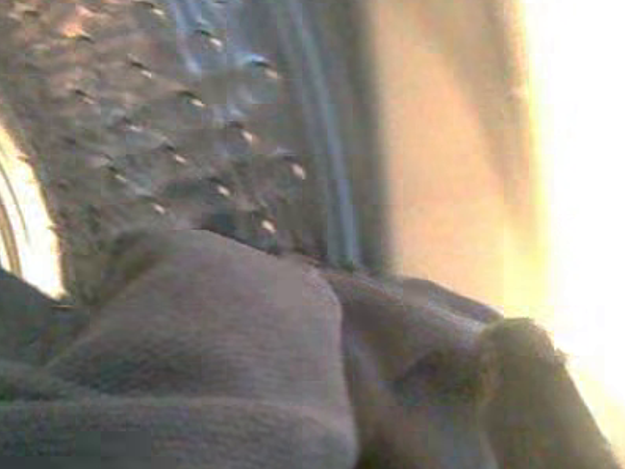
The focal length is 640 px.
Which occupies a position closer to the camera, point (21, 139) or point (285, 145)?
point (285, 145)

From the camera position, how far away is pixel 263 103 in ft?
0.878

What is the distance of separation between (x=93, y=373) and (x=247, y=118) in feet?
0.723

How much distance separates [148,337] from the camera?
7.3cm

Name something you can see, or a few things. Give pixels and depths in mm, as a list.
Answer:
- dimpled metal drum (161, 92): 337 mm

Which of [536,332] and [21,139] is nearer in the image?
[536,332]

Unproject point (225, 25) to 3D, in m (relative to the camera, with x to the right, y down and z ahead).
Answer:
(-0.036, -0.086, 0.270)

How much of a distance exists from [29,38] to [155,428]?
0.388 meters

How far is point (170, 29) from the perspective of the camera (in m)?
0.301

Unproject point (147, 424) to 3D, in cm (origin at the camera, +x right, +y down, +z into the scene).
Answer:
(-1.7, 2.0, 6.6)

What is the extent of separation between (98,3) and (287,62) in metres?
0.113

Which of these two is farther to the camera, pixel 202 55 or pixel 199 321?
pixel 202 55

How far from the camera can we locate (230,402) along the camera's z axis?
6.6cm

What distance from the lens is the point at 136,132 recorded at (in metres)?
0.372

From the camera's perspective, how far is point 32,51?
406 mm

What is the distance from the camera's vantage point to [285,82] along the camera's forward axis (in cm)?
25.1

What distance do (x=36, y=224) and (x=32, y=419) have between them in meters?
0.435

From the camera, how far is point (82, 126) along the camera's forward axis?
40.6cm
